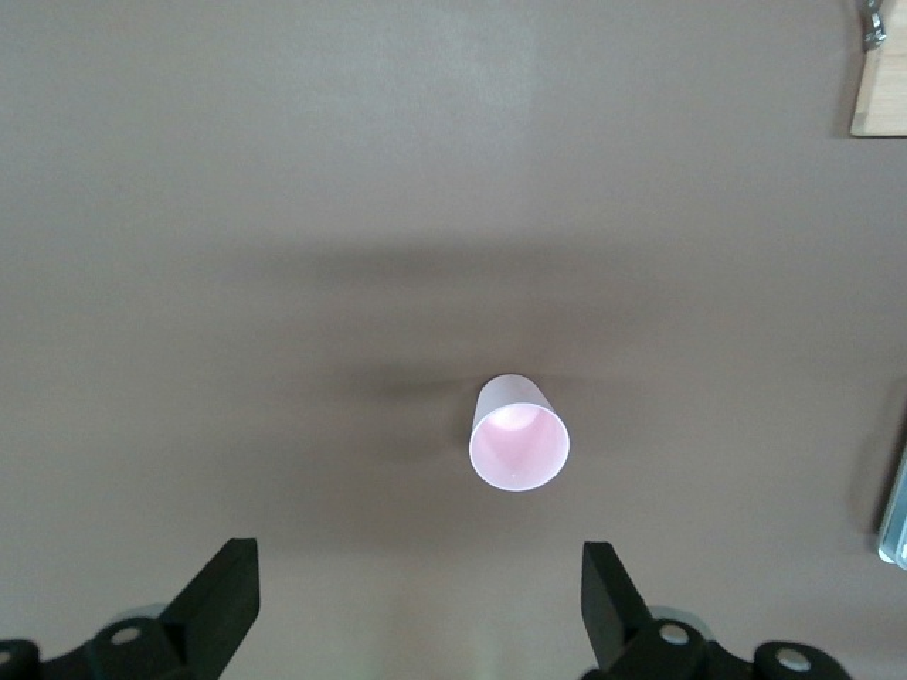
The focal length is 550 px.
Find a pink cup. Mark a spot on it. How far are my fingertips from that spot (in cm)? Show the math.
Where the fingertips would meet: pixel (423, 553), depth ≈ 16.4 cm
Pink cup: pixel (520, 439), depth ≈ 48.0 cm
Forward = object depth - fingertip depth = 48.0 - 16.4 = 31.6 cm
Right of the fingertips ≈ 6.5 cm
Down from the fingertips ≈ 1.9 cm
Straight-line distance = sqrt(forward^2 + right^2 + down^2) = sqrt(31.6^2 + 6.5^2 + 1.9^2) = 32.3 cm
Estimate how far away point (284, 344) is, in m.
0.467
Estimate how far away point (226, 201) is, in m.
0.427
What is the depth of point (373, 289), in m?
0.454
